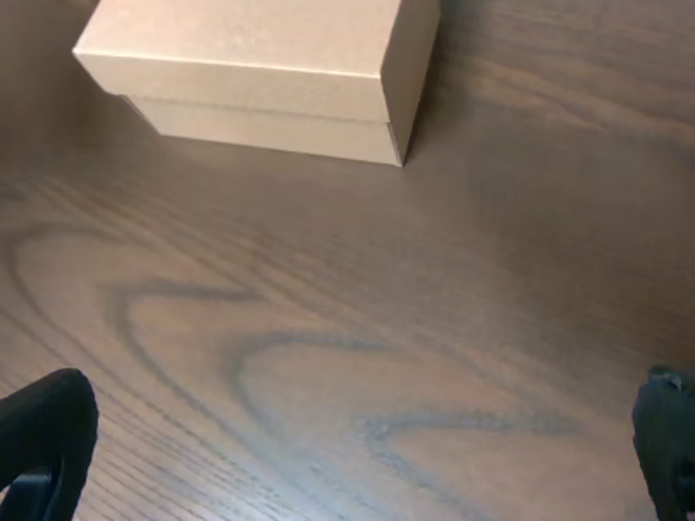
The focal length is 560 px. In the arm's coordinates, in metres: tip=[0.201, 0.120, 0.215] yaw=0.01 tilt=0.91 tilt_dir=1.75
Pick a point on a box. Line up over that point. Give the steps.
Box: at (264, 24)
Where the gripper would land: (450, 464)
Gap right in the image ~ -0.079 m
Gap up in the image ~ 0.216 m
Image right, in the arm's axes = (cos(yaw), sin(yaw)) = (cos(0.01), sin(0.01)) = (1.000, 0.010)
Image up, in the arm's axes = (-sin(yaw), cos(yaw)) = (-0.010, 1.000)
Move = gap right * image right + gap up * image up = -0.079 * (1.000, 0.010) + 0.216 * (-0.010, 1.000) = (-0.081, 0.215) m
Target = tip + move = (0.201, 0.120) + (-0.081, 0.215) = (0.120, 0.335) m
Length of the move = sqrt((-0.081)**2 + 0.215**2) = 0.230 m
Lined up to begin with (within 0.02 m)? 0.230 >= 0.02, so no
